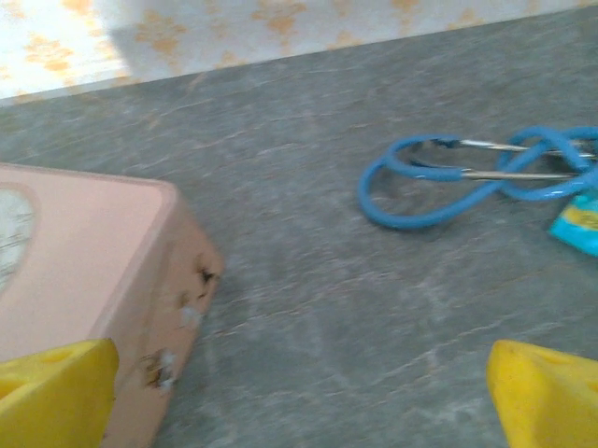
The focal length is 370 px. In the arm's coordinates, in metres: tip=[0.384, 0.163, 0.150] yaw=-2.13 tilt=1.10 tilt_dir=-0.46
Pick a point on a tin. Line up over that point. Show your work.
Tin: pixel (84, 270)
Where the gripper would land: (351, 426)
Error right in the picture ~ -0.120 m
Error up in the picture ~ 0.062 m
Picture right, in the arm's axes = (cos(yaw), sin(yaw)) = (cos(-2.13), sin(-2.13)) = (-0.531, -0.848)
Picture up, in the arm's axes = (-sin(yaw), cos(yaw)) = (0.848, -0.531)
Move = error right * picture right + error up * picture up = -0.120 * (-0.531, -0.848) + 0.062 * (0.848, -0.531) = (0.116, 0.069) m
Goal = tip + move = (0.384, 0.163) + (0.116, 0.069) = (0.500, 0.232) m
Distance to move = sqrt(0.116**2 + 0.069**2) = 0.135 m
Lined up to begin with (within 0.02 m)? 0.135 >= 0.02, so no
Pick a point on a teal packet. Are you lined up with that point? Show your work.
Teal packet: pixel (579, 224)
Where the gripper would land: (351, 426)
Error right in the picture ~ 0.158 m
Error up in the picture ~ 0.109 m
Picture right, in the arm's axes = (cos(yaw), sin(yaw)) = (cos(-2.13), sin(-2.13)) = (-0.531, -0.848)
Picture up, in the arm's axes = (-sin(yaw), cos(yaw)) = (0.848, -0.531)
Move = error right * picture right + error up * picture up = 0.158 * (-0.531, -0.848) + 0.109 * (0.848, -0.531) = (0.009, -0.192) m
Goal = tip + move = (0.384, 0.163) + (0.009, -0.192) = (0.393, -0.029) m
Distance to move = sqrt(0.009**2 + (-0.192)**2) = 0.192 m
Lined up (within 0.02 m)? 0.192 >= 0.02, so no
